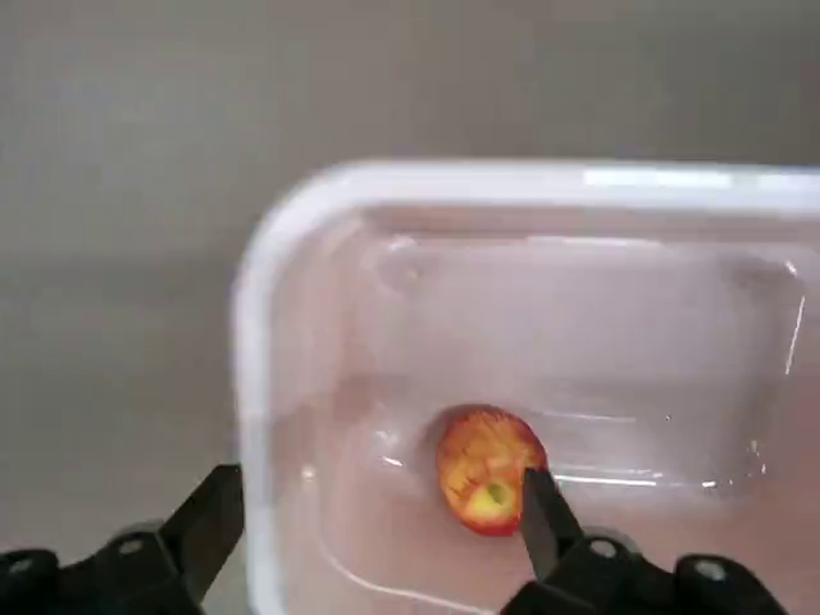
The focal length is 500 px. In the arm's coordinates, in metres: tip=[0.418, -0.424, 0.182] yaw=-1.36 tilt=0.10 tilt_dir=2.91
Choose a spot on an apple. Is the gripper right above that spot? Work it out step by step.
Apple: pixel (484, 451)
Going straight down, the gripper lands at: (415, 333)
Offset right in the image ≈ 0.042 m
Offset up in the image ≈ -0.055 m
Image right, in the arm's axes = (cos(yaw), sin(yaw)) = (cos(-1.36), sin(-1.36)) = (0.209, -0.978)
Image up, in the arm's axes = (-sin(yaw), cos(yaw)) = (0.978, 0.209)
Move = offset right × image right + offset up × image up = 0.042 × (0.209, -0.978) + (-0.055) × (0.978, 0.209) = (-0.045, -0.053) m
Target = tip + move = (0.418, -0.424) + (-0.045, -0.053) = (0.373, -0.477) m
Distance to move = √((-0.045)² + (-0.053)²) = 0.070 m
Lined up (within 0.02 m)? 0.070 ≥ 0.02, so no
